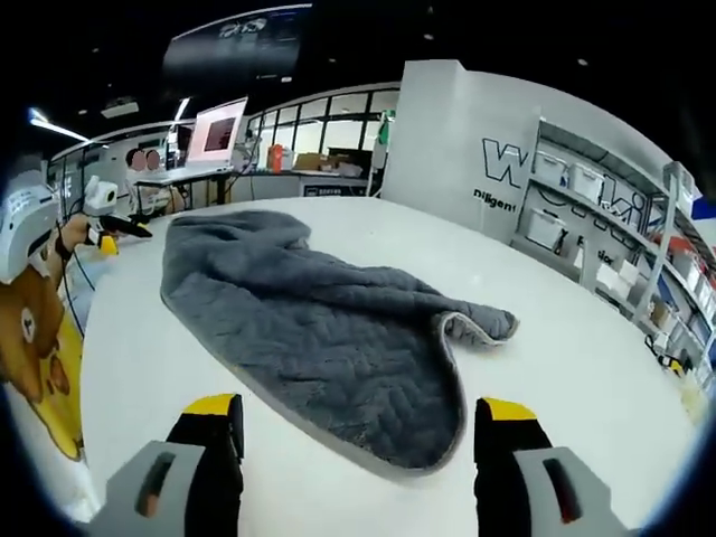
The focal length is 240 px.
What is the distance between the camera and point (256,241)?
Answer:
0.34 metres
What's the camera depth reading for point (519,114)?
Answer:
1.54 metres
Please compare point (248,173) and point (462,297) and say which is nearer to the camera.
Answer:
Point (462,297)
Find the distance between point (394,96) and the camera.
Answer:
2.74 metres
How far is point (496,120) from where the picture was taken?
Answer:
1.74 metres
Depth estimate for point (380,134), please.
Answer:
2.24 metres
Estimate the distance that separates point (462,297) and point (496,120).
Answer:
2.62 metres
